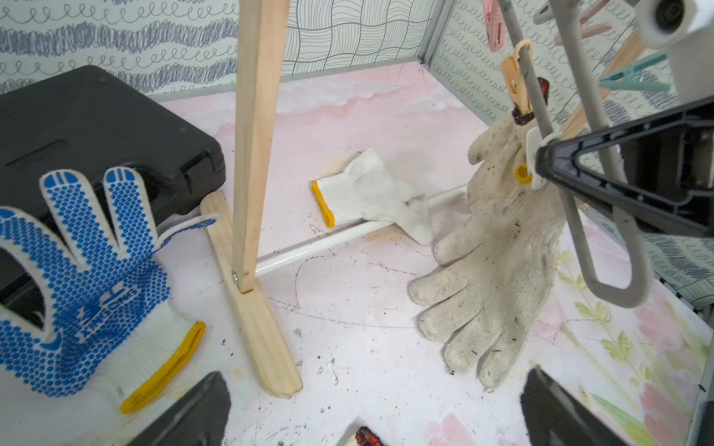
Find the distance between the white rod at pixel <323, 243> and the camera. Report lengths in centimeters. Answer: 33.9 centimeters
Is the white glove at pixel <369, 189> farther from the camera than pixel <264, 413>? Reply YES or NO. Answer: YES
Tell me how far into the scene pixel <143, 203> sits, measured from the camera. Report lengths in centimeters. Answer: 29.0 centimeters
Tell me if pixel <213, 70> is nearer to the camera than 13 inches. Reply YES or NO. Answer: NO
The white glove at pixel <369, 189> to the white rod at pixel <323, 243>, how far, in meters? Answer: 0.096 meters
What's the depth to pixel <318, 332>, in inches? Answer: 12.2 inches
